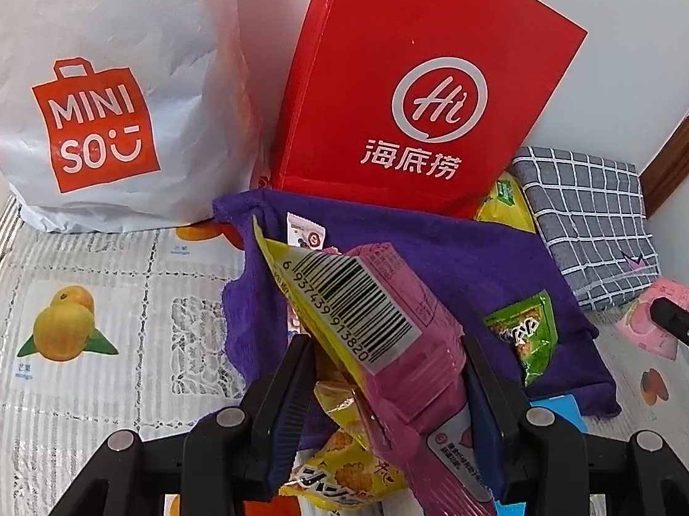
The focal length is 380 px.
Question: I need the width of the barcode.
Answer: 1.7 centimeters

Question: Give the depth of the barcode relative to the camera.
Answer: 9.8 centimeters

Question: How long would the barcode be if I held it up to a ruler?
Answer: 3.7 centimeters

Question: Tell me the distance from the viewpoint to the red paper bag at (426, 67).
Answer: 27.1 centimeters

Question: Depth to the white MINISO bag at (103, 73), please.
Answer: 16.8 centimeters

